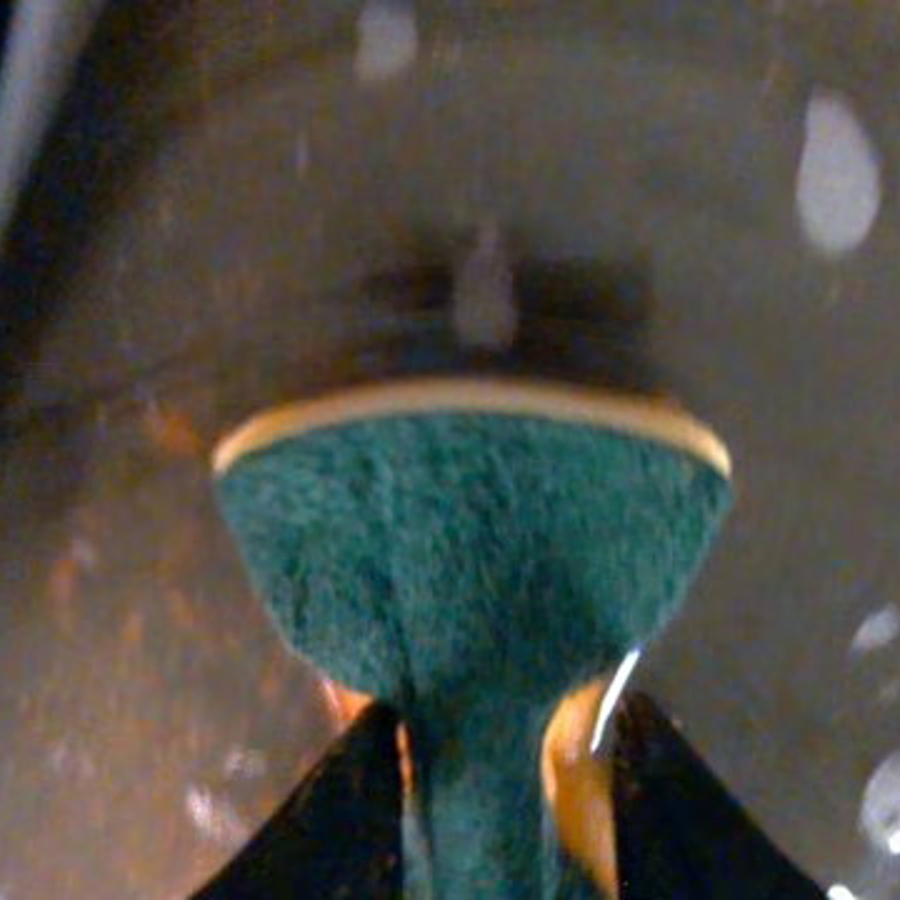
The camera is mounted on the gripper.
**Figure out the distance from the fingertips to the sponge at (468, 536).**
2.7 centimetres

